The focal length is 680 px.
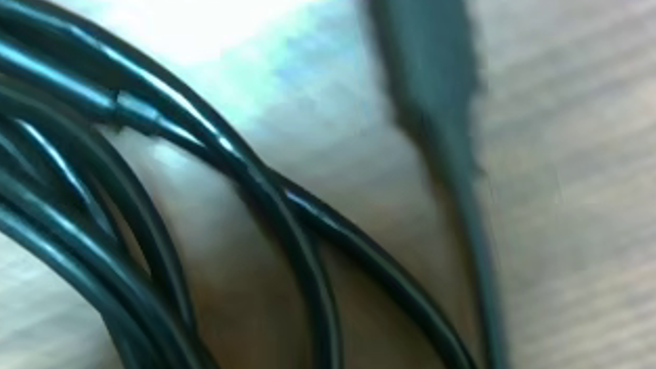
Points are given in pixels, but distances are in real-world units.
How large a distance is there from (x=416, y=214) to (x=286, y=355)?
0.101 ft

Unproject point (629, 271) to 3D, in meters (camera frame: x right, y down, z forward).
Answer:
(0.047, 0.014, 0.116)

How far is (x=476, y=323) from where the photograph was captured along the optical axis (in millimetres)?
113

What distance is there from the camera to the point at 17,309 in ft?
0.347

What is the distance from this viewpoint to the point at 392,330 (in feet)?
0.367

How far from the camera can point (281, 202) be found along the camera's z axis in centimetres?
10.4

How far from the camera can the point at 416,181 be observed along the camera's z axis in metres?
0.112

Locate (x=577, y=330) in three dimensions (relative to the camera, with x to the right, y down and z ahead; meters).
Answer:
(0.039, 0.024, 0.115)

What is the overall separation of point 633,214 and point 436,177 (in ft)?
0.103

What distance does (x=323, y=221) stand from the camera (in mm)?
106

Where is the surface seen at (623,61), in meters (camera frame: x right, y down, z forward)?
(0.045, -0.019, 0.115)

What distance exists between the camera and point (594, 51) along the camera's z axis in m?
0.115

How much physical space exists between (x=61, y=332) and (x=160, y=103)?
1.63 inches

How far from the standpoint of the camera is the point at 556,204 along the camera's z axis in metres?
0.115

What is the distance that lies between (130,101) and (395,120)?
4.1 cm

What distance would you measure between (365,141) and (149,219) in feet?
0.119

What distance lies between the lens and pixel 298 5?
110mm

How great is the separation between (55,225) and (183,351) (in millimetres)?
27
